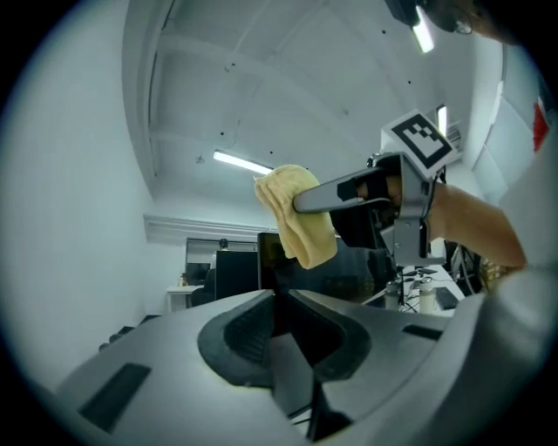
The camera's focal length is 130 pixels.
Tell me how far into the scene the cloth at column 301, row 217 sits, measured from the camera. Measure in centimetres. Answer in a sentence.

The depth of the cloth at column 301, row 217 is 16 centimeters.

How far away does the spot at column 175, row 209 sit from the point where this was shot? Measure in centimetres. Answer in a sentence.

Measured from the camera, the spot at column 175, row 209 is 260 centimeters away.

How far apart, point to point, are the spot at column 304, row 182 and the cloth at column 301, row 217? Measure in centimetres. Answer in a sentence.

From the spot at column 304, row 182 to the cloth at column 301, row 217 it is 5 centimeters.

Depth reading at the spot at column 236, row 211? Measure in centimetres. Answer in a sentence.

The spot at column 236, row 211 lies at roughly 347 centimeters from the camera.

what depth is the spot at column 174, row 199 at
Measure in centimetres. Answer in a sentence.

Looking through the camera, the spot at column 174, row 199 is about 263 centimeters away.

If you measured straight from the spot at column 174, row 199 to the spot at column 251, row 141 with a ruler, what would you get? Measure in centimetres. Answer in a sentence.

The actual distance between the spot at column 174, row 199 and the spot at column 251, row 141 is close to 224 centimeters.

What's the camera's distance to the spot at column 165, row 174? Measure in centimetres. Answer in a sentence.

The distance from the camera to the spot at column 165, row 174 is 258 centimeters.

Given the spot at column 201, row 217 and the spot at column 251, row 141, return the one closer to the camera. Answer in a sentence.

Of the spot at column 251, row 141 and the spot at column 201, row 217, the one nearer the lens is the spot at column 251, row 141.

